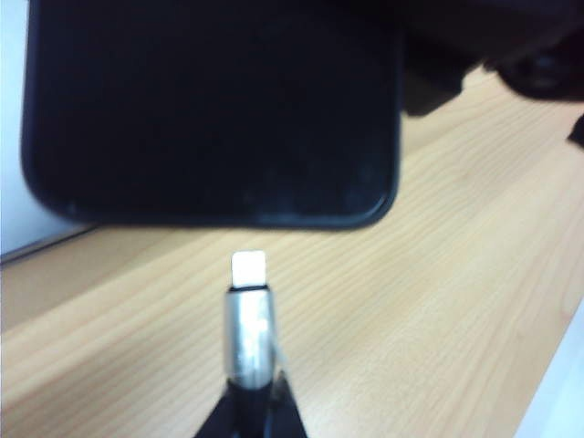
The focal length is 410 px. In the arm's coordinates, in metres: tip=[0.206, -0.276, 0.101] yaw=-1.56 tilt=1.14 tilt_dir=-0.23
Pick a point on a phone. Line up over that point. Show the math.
Phone: at (211, 109)
Going straight down, the gripper lands at: (175, 422)
Error right in the image ≈ -0.028 m, after correcting for the viewing angle (in raw pixels, the point is right of the landing spot)
Error up in the image ≈ 0.046 m
Image right, in the arm's axes = (cos(yaw), sin(yaw)) = (cos(-1.56), sin(-1.56)) = (0.011, -1.000)
Image up, in the arm's axes = (-sin(yaw), cos(yaw)) = (1.000, 0.011)
Move = error right · image right + error up · image up = -0.028 · (0.011, -1.000) + 0.046 · (1.000, 0.011) = (0.046, 0.029) m
Goal = tip + move = (0.206, -0.276) + (0.046, 0.029) = (0.252, -0.247) m
Length of the move = √(0.046² + 0.029²) = 0.054 m
Lined up before moving (within 0.02 m)? 0.054 ≥ 0.02, so no
